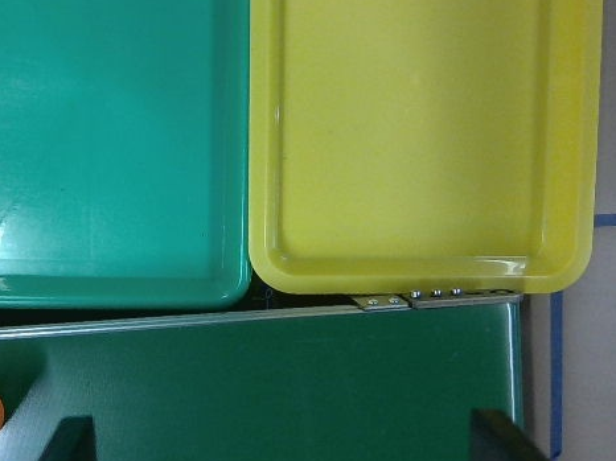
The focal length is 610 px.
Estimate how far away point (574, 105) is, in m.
0.469
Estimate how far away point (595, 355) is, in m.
0.505
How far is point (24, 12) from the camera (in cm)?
47.5
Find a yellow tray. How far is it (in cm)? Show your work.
Position in the image: (424, 19)
Opposite edges: (251, 90), (598, 90)
Apparent size = 598 − 251 = 347 px
True size ≈ 26.2 cm
Depth = focal length × true size ÷ apparent size = 610 × 26.2 ÷ 347 = 46.1 cm
